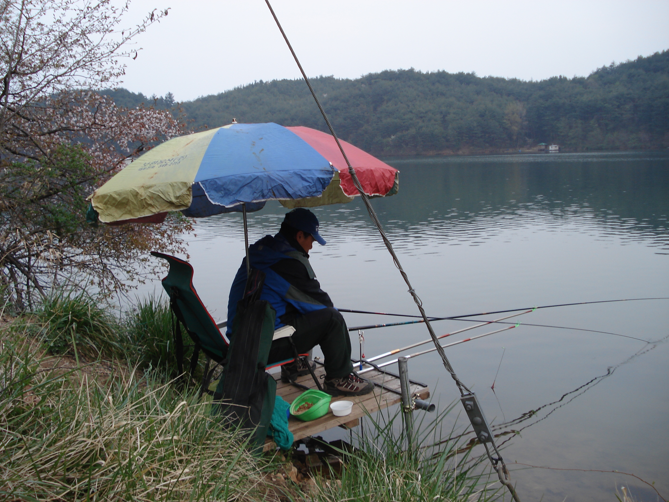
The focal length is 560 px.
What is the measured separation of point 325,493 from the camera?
8.74 feet

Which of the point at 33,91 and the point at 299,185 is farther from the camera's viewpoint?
the point at 33,91

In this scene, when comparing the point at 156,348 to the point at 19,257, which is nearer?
the point at 156,348

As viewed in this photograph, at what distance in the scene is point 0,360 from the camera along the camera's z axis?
271 cm

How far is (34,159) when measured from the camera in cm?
651

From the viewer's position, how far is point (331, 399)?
380 centimetres

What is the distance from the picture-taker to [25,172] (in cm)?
607

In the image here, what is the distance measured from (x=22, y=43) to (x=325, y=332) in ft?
14.1

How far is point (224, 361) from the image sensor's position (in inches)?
141

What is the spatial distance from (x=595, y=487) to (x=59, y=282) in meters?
5.80

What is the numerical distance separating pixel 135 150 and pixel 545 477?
5214mm

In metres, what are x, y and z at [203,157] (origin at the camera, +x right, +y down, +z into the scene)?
(-0.74, -0.53, 3.18)

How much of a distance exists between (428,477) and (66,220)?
5137mm

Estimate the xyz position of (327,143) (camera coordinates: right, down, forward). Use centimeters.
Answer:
(-5, -71, 368)

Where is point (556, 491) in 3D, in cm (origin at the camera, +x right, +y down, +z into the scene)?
(168, 182, 427)

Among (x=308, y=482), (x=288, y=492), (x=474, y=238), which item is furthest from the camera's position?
(x=474, y=238)

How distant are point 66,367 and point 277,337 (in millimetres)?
1211

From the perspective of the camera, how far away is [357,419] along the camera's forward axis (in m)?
3.75

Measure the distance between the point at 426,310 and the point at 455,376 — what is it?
664cm

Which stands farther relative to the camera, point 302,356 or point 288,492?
point 302,356

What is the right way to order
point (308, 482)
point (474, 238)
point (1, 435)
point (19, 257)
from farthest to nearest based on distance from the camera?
point (474, 238)
point (19, 257)
point (308, 482)
point (1, 435)

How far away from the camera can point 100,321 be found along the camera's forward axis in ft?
15.9

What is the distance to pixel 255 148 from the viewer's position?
329 cm
